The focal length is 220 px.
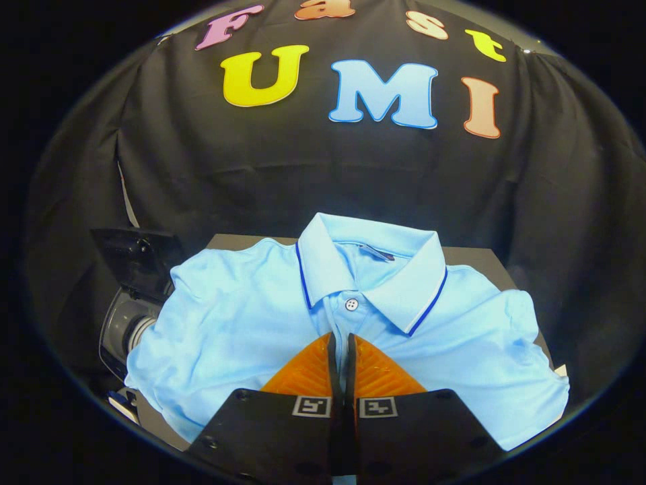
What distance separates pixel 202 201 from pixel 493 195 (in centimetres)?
119.2

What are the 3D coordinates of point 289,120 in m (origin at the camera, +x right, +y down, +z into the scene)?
(-0.131, -0.481, 0.629)

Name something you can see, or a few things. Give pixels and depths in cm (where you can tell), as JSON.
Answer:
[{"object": "small white scrap", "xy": [560, 370]}, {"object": "dark table", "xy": [476, 259]}, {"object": "light blue polo shirt", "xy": [233, 331], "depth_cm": 16.3}, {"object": "small washing machine", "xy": [122, 331]}]

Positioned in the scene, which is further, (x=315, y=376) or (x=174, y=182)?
(x=174, y=182)

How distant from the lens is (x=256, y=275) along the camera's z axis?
0.722ft

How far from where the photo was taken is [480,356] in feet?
0.369

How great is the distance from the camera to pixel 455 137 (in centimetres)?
57.5

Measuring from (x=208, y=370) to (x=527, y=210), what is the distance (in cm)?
98.1

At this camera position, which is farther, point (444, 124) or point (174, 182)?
point (174, 182)

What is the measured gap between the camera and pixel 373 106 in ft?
1.859

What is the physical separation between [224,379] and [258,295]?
0.101 meters

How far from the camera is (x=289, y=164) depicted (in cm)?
72.6

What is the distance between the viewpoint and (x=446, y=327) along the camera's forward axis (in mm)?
149

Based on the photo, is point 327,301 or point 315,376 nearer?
point 315,376

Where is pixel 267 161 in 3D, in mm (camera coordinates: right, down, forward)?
(-208, -335, 720)

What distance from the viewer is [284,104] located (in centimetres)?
59.0

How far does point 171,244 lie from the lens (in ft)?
0.942
